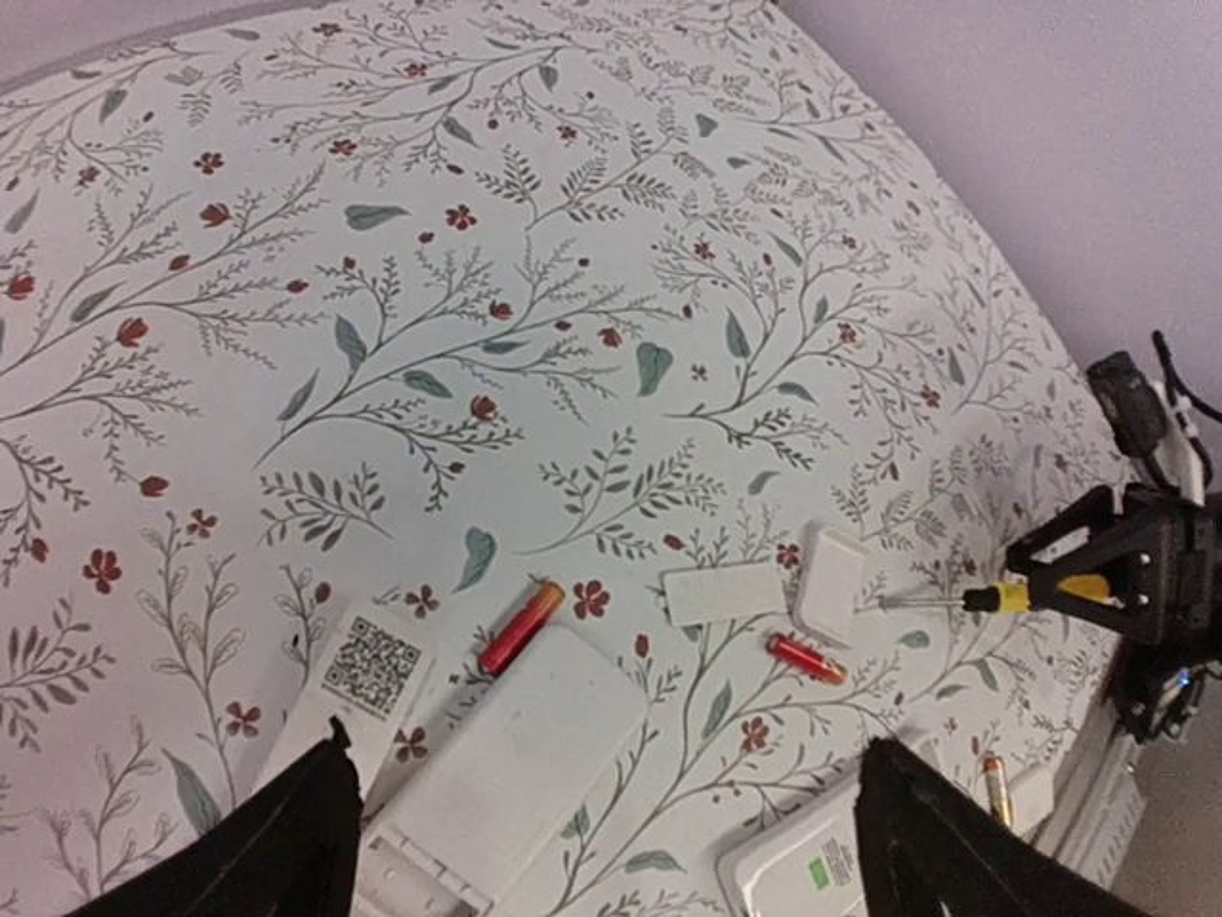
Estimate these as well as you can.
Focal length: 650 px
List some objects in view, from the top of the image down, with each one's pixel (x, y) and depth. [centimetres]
1. small white box: [833, 562]; 31.2 cm
2. small white box: [720, 593]; 28.2 cm
3. red cylinder: [539, 610]; 24.4 cm
4. white QR code card: [373, 667]; 20.2 cm
5. red cylinder: [823, 669]; 27.6 cm
6. white electronic device: [480, 809]; 19.9 cm
7. white electronic device: [1100, 860]; 30.0 cm
8. small white box: [806, 864]; 22.9 cm

